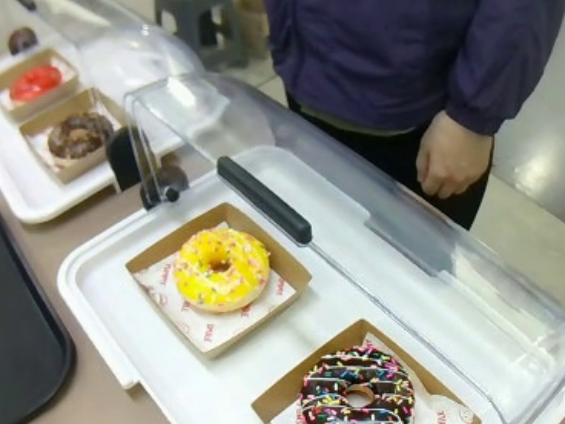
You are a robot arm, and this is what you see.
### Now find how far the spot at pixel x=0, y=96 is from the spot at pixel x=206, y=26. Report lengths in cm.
175.1 cm.

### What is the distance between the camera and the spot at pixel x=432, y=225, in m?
0.404 m.

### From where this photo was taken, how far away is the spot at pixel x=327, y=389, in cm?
42.7 cm.

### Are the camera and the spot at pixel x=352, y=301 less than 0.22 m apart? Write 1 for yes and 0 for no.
0

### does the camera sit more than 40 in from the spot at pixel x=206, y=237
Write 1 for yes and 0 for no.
0

